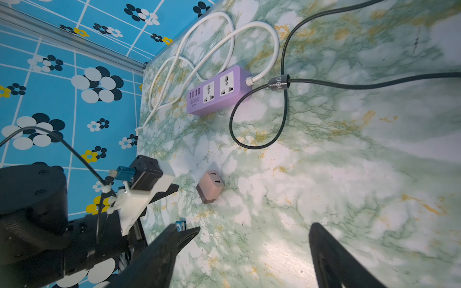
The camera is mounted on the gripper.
The lateral shift required before the jaws line up with the lilac plastic power strip @ (219, 91) is 3.8 cm to the left.
Seen from the camera, the lilac plastic power strip @ (219, 91) lies at a depth of 29.2 cm.
In gripper coordinates, the vertical delta from the gripper's pointing axis to the lilac plastic power strip @ (219, 91) is 3.3 cm up.
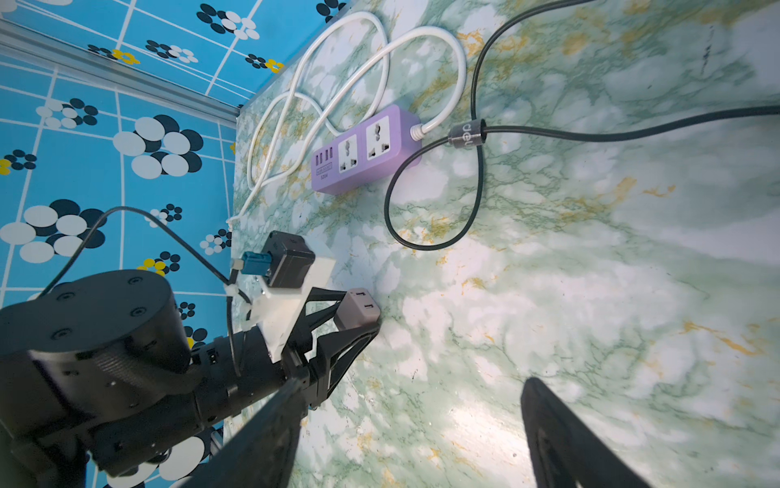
The lateral shift required before the jaws line up with the lilac power strip @ (362, 151) is 4.7 cm to the left.
Seen from the camera, the lilac power strip @ (362, 151) lies at a depth of 28.9 cm.
In gripper coordinates, the vertical delta from the gripper's pointing axis to the lilac power strip @ (362, 151) is 3.6 cm up.
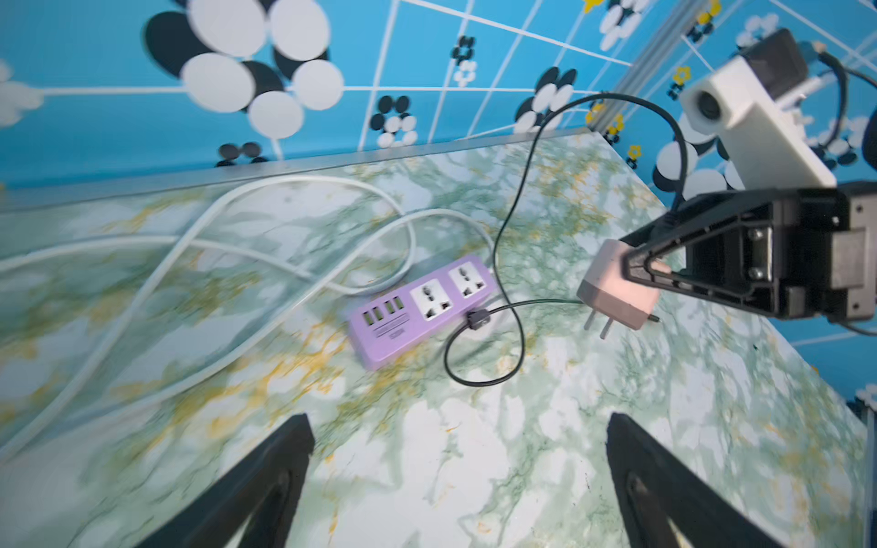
The lateral shift required before the jaws line up with the strip @ (417, 308) is 3.5 cm to the left.
Seen from the camera, the strip @ (417, 308) lies at a depth of 30.9 cm.
